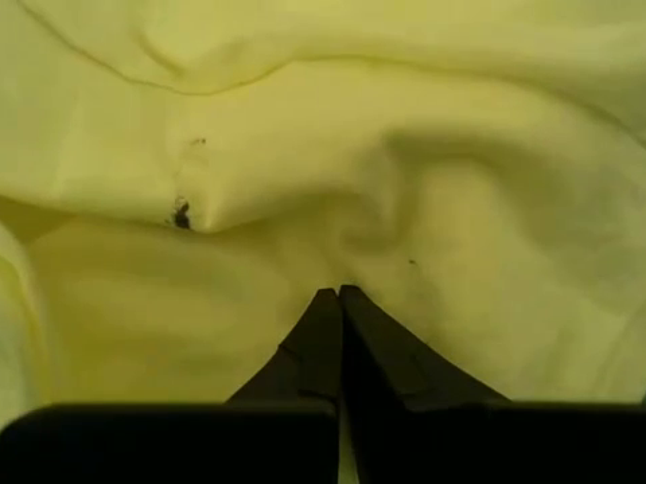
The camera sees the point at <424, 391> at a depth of 60 millimetres.
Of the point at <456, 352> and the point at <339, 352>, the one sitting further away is the point at <456, 352>.
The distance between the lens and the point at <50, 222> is 106 millimetres.
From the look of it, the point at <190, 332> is 107 millimetres from the camera.
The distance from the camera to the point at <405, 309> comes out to 113 millimetres.
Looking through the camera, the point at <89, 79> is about 114 millimetres away.
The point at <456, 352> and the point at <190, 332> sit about 67 millimetres from each other.
